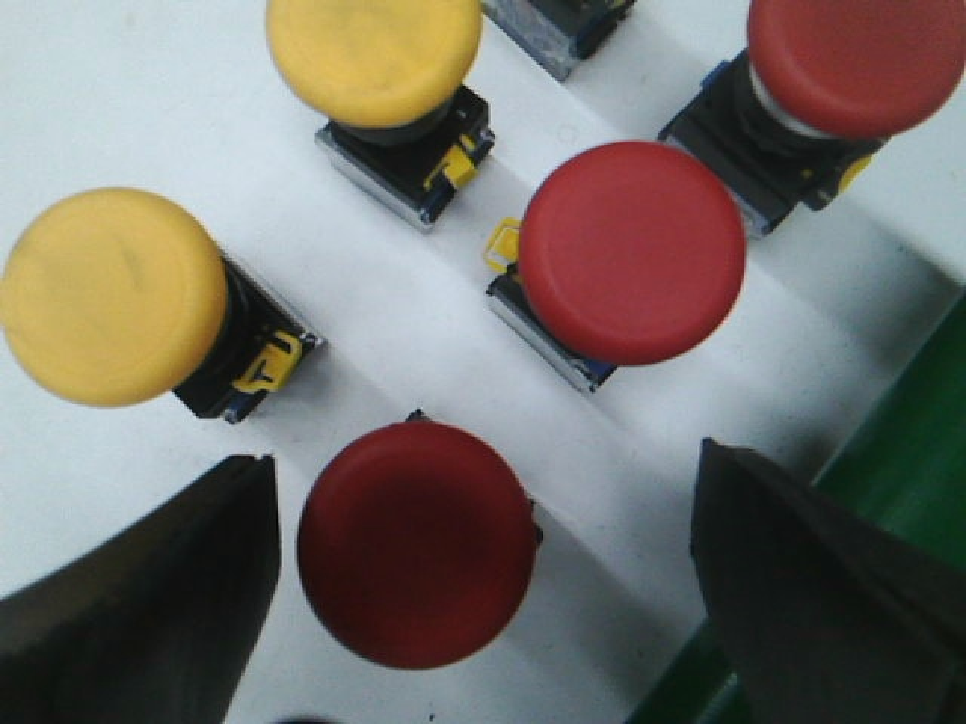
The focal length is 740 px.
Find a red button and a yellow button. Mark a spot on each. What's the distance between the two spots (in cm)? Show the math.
Red button: at (417, 534), depth ≈ 11.7 cm
Yellow button: at (115, 290), depth ≈ 12.6 cm
Difference across the image ≈ 6.5 cm
Depth difference = 12.6 - 11.7 = 0.9 cm
Straight-line distance = √(difference across the image² + depth difference²) = √(6.5² + 0.9²) = 6.6 cm
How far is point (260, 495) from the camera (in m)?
0.11
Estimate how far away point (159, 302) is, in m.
0.12
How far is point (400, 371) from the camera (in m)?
0.20
